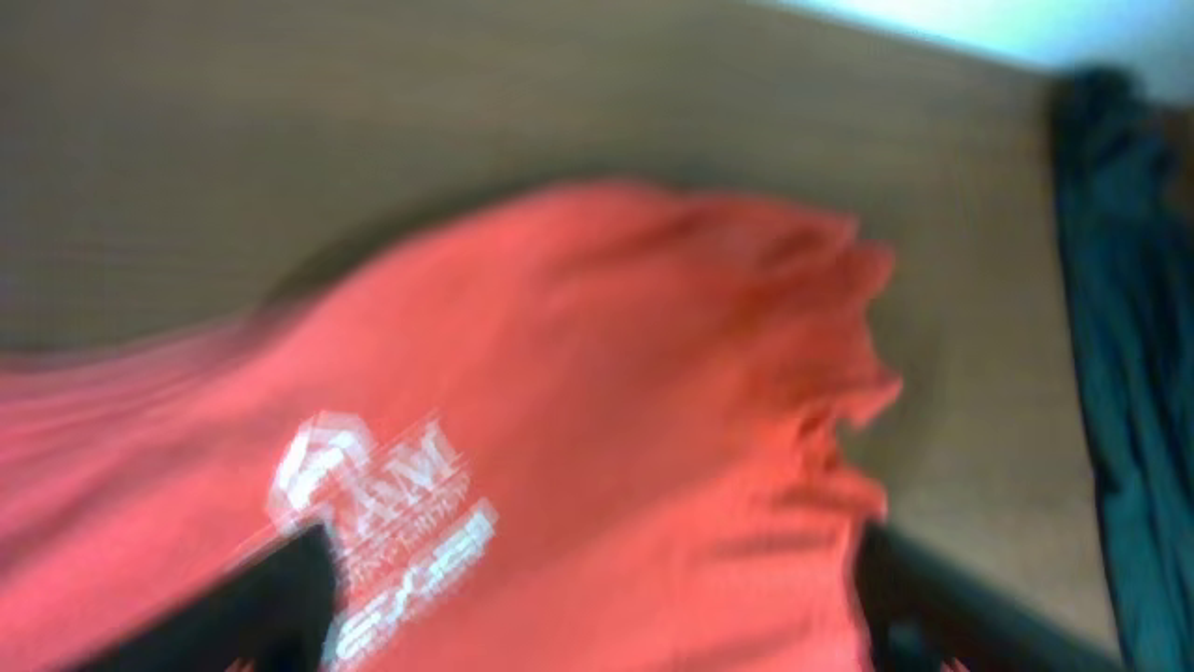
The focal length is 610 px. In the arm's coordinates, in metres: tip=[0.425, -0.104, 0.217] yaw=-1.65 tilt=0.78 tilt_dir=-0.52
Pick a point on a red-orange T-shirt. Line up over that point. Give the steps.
Red-orange T-shirt: pixel (545, 407)
Where the gripper would land: (416, 501)
Error right in the picture ~ 0.065 m
Error up in the picture ~ 0.050 m
Picture right, in the arm's axes = (cos(yaw), sin(yaw)) = (cos(-1.65), sin(-1.65)) = (-0.079, -0.997)
Picture up, in the arm's axes = (-sin(yaw), cos(yaw)) = (0.997, -0.079)
Move = error right * picture right + error up * picture up = 0.065 * (-0.079, -0.997) + 0.050 * (0.997, -0.079) = (0.045, -0.069) m
Target = tip + move = (0.425, -0.104) + (0.045, -0.069) = (0.470, -0.173) m
Distance to move = sqrt(0.045**2 + (-0.069)**2) = 0.082 m
Already lined up (within 0.02 m)? 0.082 >= 0.02, so no
